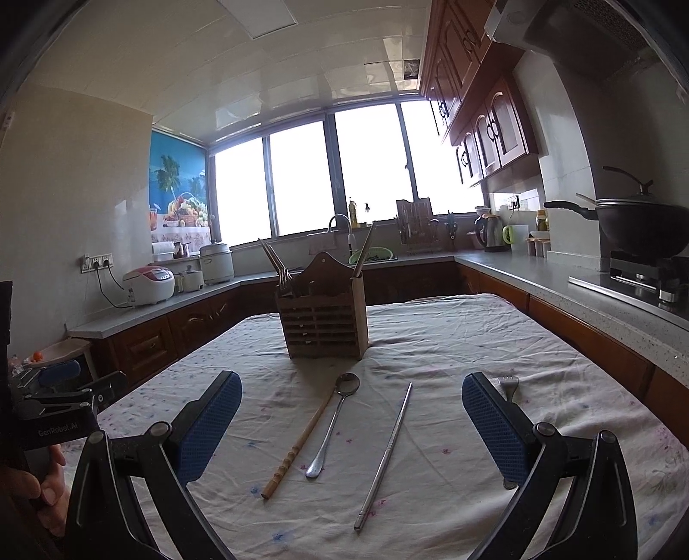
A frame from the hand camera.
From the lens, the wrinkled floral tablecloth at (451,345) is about 434 mm away.
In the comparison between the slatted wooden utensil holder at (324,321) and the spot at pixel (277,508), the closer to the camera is the spot at pixel (277,508).
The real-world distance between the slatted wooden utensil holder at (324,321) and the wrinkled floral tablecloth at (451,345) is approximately 226 mm.
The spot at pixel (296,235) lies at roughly 2288 mm from the camera.
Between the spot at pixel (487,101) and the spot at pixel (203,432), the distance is 1596 mm.
